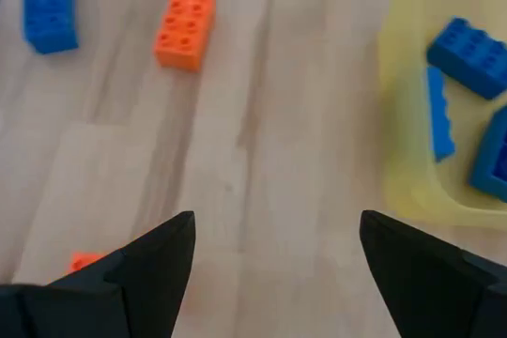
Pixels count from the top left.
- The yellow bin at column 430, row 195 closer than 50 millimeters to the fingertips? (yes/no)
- No.
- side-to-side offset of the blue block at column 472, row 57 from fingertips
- 6.1 inches to the right.
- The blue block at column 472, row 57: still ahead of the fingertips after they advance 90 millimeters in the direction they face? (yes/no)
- Yes.
